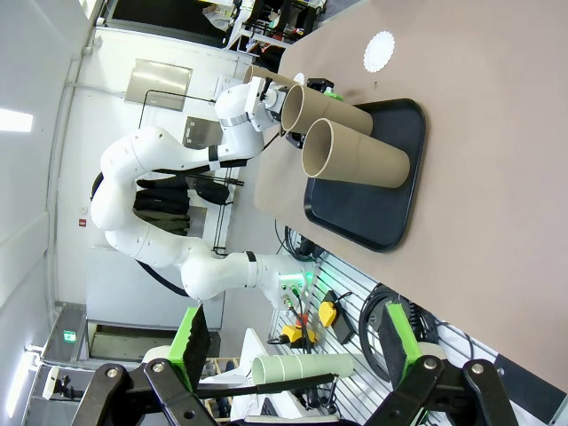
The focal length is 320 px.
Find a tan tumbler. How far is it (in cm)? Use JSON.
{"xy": [338, 153], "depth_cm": 41.4}
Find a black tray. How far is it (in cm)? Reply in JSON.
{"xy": [369, 215], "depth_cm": 57.0}
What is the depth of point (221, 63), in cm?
399.8
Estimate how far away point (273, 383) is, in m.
0.642
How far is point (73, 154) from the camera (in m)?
3.562
